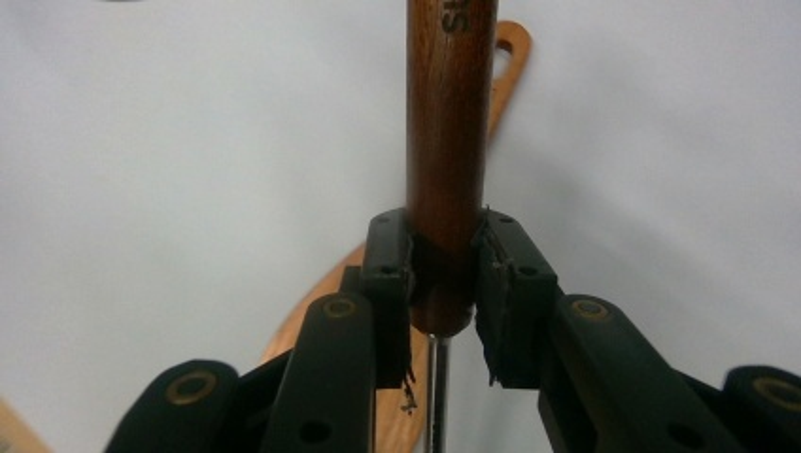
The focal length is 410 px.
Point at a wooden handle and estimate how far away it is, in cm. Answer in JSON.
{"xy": [452, 23], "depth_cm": 7.8}
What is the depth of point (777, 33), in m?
0.187
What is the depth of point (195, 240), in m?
0.199
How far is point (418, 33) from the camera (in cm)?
8.1
